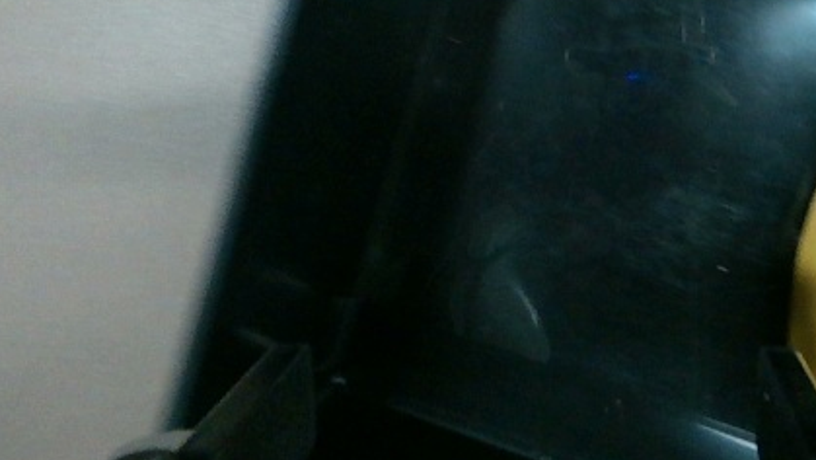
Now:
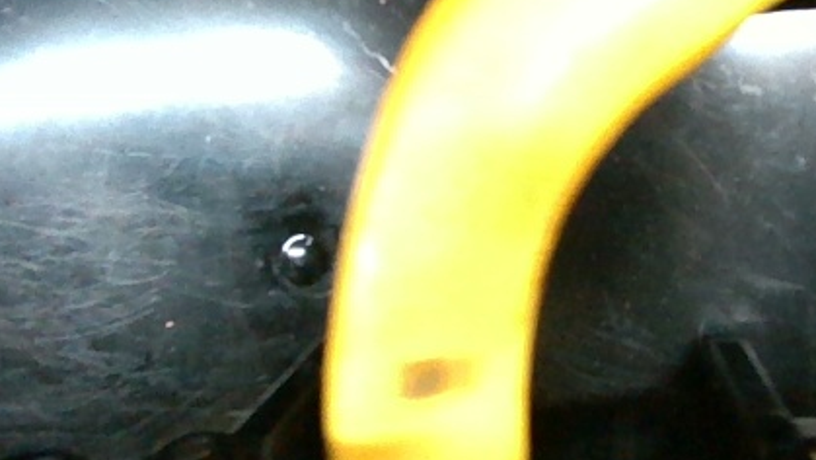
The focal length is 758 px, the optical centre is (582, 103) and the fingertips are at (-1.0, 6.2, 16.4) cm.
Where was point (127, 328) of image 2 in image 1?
[699, 265]
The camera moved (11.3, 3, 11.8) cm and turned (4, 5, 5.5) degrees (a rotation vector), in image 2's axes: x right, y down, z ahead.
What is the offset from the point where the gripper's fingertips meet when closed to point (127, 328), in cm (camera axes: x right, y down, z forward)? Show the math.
Same point in image 1: (699, 265)
Lens distortion: small
Corrected for the turn = (699, 265) rotated by (-4, -5, -5.5) degrees = (651, 310)
Disparity in x = 651 - 127 = 524 px
Pixels from centre = 651 - 582 = 69 px
Depth = (focal length * move right - pixels from centre * move ahead) / disparity = (758 * 11.3 - 69 * 11.8) / 524 = (8565.4 - 814.2) / 524 = 7751.2 / 524 = 14.8 cm
Right of the camera = (x - centre x) * depth / focal length = (127 - 582) * 14.8 / 758 = -8.9 cm
Down from the camera = (y - centre y) * depth / focal length = (328 - 103) * 14.8 / 758 = 4.4 cm
From the fingertips = (right, down, depth) - fingertips = (-8.9, 4.4, 14.8) - (-1.0, 6.2, 16.4) = (-7.9, -1.8, -1.6) cm
Would the fingertips close on that exact spot? no
